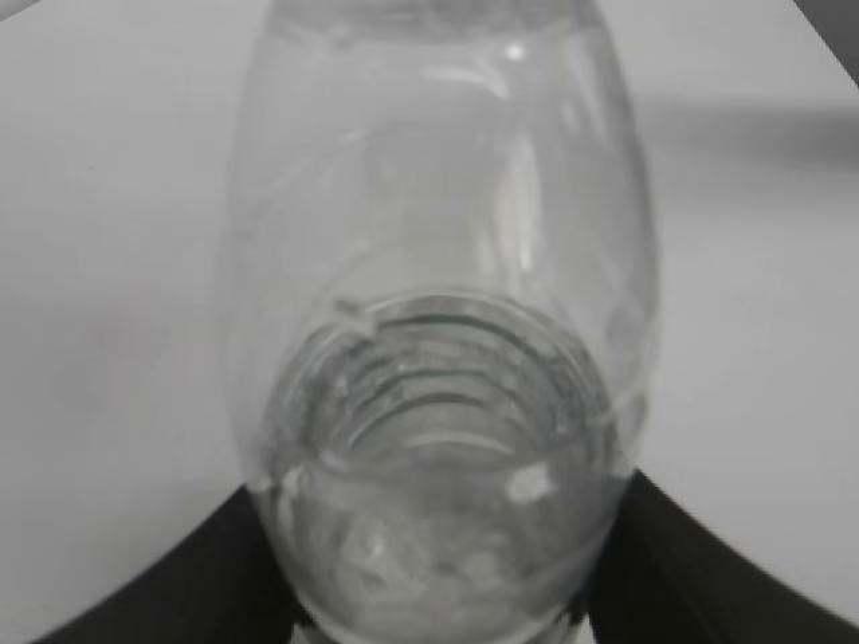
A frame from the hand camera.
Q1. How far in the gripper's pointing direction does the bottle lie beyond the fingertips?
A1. approximately 13.2 cm

